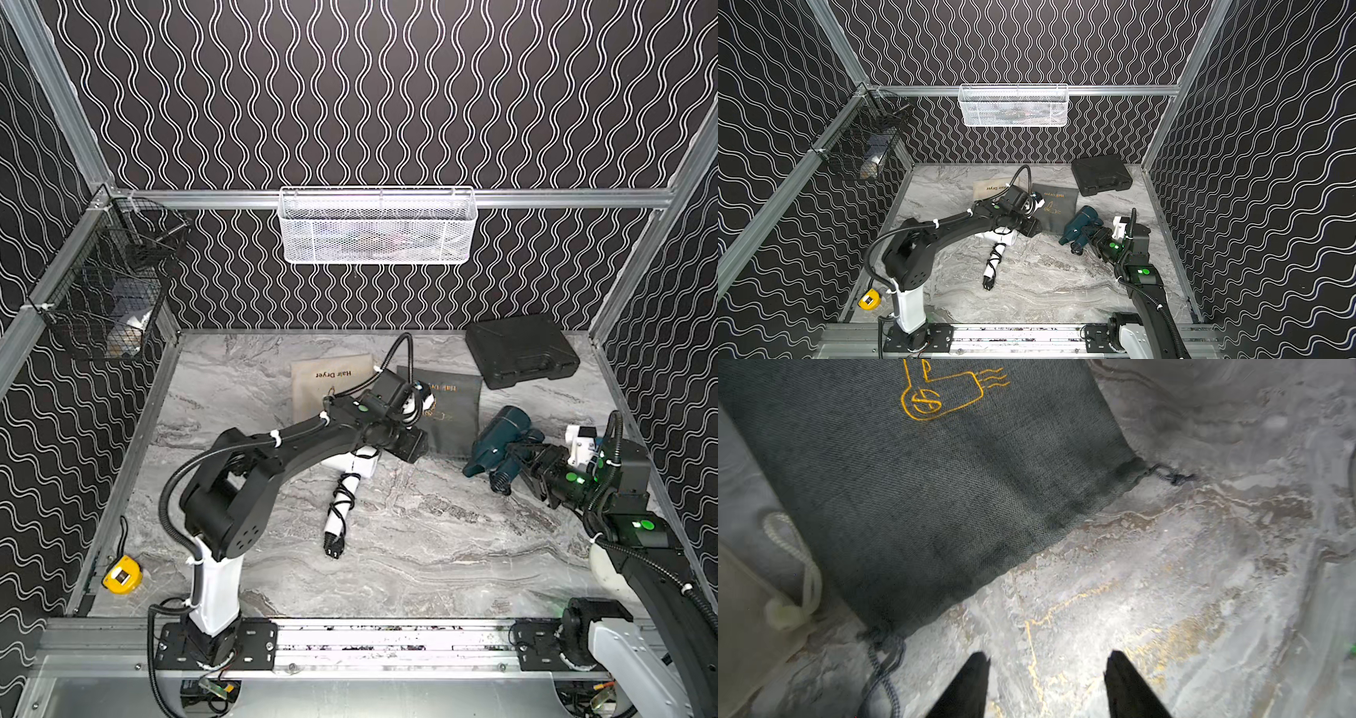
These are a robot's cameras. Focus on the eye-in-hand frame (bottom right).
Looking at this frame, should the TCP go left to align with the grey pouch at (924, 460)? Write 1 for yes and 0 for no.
1

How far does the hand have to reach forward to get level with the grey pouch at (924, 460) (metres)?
0.101m.

